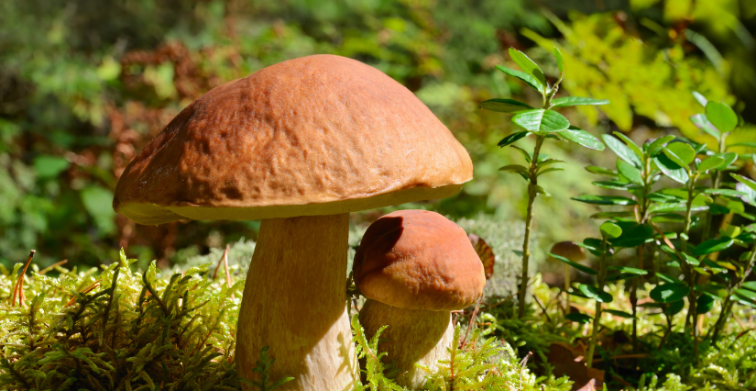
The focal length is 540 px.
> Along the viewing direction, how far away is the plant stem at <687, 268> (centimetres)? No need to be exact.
20 cm
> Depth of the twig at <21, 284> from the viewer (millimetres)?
220 mm
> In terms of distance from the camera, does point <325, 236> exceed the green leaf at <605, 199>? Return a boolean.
False
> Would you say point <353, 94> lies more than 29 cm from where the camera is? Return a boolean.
False
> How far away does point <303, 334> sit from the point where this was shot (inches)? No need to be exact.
7 in
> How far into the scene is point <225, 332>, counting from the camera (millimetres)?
211 mm
